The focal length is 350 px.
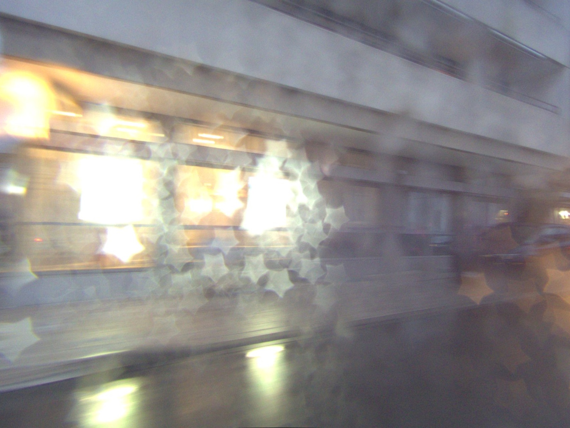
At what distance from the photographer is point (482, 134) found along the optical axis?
32.6ft

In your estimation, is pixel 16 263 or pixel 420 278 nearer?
pixel 16 263

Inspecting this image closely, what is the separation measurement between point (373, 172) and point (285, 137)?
2717mm

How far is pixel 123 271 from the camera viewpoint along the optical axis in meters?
6.75

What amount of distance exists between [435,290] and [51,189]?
7.98 metres

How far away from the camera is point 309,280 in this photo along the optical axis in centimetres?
870

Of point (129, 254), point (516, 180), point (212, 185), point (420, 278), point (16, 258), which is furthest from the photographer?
point (516, 180)

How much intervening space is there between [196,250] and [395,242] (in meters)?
6.09

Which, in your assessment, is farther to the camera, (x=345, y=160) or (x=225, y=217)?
(x=345, y=160)

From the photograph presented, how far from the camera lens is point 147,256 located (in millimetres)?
7007

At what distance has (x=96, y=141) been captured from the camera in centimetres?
659

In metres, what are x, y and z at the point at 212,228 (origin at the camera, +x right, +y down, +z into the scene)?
(-1.46, 0.27, 6.99)

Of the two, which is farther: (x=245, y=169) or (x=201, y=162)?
(x=245, y=169)

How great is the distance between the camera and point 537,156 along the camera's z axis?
11.7m

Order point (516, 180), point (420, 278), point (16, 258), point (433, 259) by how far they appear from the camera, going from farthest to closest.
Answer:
point (516, 180), point (433, 259), point (420, 278), point (16, 258)

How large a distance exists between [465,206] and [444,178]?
153 centimetres

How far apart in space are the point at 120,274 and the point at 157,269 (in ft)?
2.29

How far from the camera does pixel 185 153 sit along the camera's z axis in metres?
7.14

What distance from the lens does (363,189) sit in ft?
34.4

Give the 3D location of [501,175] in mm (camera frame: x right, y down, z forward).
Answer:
(8399, -1439, 13711)

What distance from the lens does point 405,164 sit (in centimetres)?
1135

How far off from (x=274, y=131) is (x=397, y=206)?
4649 mm

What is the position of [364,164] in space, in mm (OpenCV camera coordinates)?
(2269, -1363, 10095)
